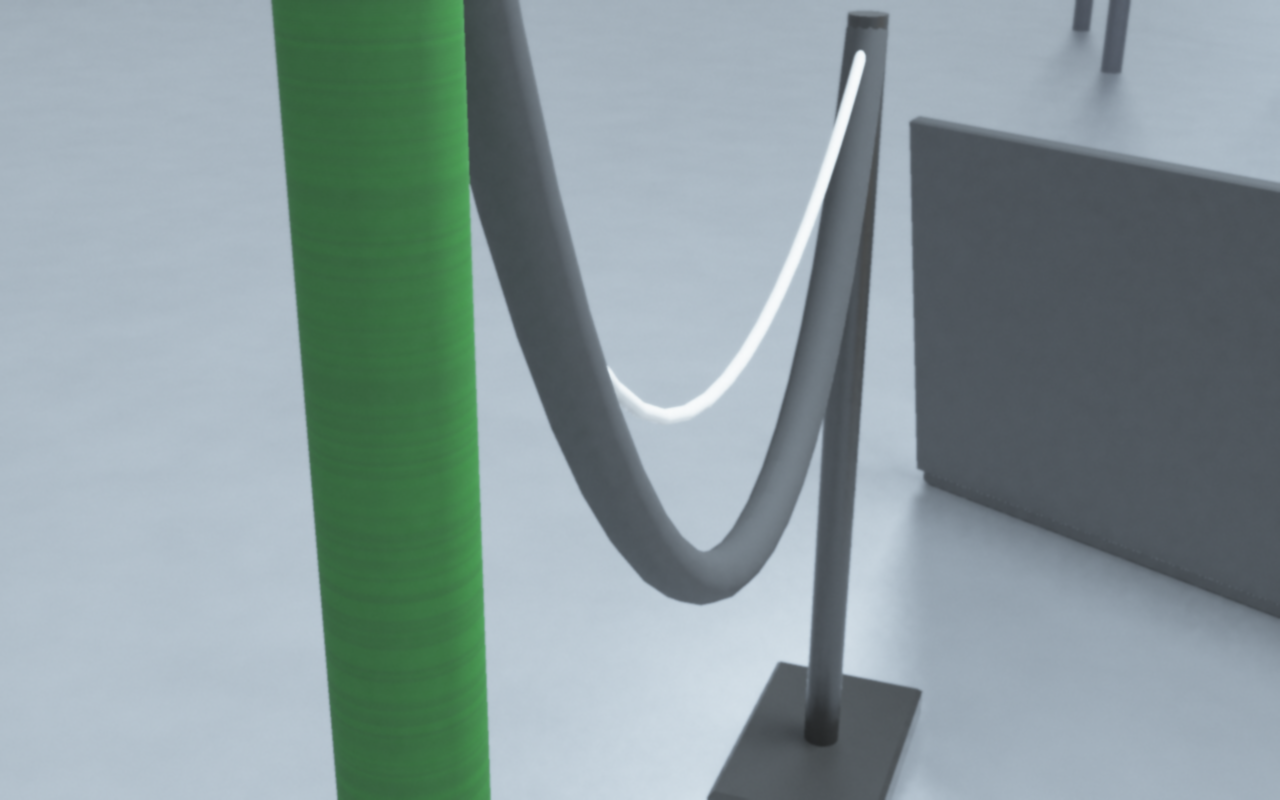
(1) is pixel (815,469) behind pixel (96,193) depth-wise
True or false?
Solution: False.
(2) is pixel (1075,736) behind pixel (570,279) depth-wise
True or false?
Solution: True.
(3) is pixel (1007,328) behind pixel (477,601) depth-wise
True or false?
Solution: True.
(4) what depth is pixel (723,570) at
Report lengths in cm. Tell me briefly.
Solution: About 36.8 centimetres from the camera.
(5) distance pixel (1007,328) and pixel (1075,736)
Report lengths in cm. Tell me briefly.
Solution: 21.2 centimetres or so.
(6) If I drew a straight line from pixel (570,279) to pixel (723,570), how long would it be (cm)? Tell me briefly.
Solution: They're about 14.2 centimetres apart.
